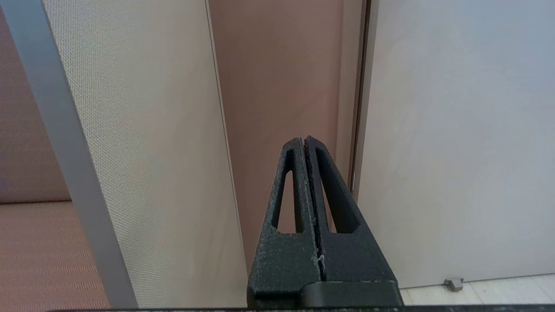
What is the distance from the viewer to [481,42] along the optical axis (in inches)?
19.90

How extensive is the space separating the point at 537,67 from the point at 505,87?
59 mm

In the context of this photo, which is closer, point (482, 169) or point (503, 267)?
point (482, 169)

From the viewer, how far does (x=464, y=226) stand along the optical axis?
0.72 metres

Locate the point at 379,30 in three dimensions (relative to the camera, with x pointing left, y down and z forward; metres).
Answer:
(-0.180, -0.228, 0.495)

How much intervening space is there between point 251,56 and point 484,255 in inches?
32.06

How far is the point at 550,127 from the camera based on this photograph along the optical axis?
0.59 meters

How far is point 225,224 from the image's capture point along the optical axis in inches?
18.03

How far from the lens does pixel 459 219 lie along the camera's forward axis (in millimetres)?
707

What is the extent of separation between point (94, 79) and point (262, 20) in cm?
41.6

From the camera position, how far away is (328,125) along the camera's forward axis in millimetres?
614

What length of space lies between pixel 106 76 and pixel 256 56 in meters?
0.40

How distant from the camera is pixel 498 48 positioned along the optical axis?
1.676 feet

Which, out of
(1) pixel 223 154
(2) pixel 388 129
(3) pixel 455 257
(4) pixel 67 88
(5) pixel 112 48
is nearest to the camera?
(4) pixel 67 88

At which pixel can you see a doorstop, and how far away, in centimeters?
[453,283], 80.4 centimeters

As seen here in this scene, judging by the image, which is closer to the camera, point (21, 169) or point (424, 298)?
point (21, 169)

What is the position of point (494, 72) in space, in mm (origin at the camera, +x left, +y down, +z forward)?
(-414, -166, 531)

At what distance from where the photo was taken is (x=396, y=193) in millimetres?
666
